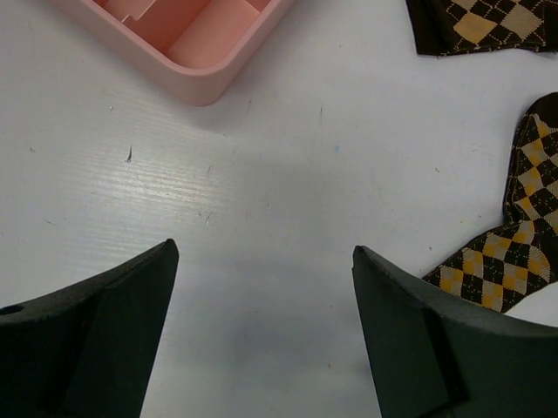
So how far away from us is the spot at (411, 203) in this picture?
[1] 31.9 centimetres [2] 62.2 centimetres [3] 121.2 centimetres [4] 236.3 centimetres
[1]
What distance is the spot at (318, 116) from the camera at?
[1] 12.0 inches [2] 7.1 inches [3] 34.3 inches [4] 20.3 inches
[1]
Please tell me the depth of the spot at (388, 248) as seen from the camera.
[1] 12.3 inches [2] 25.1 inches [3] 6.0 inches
[1]
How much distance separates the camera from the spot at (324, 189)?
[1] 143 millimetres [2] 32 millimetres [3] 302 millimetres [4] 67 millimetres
[3]
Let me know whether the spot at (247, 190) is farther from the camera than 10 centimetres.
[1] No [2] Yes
[2]
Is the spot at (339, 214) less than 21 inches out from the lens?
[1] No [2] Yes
[2]
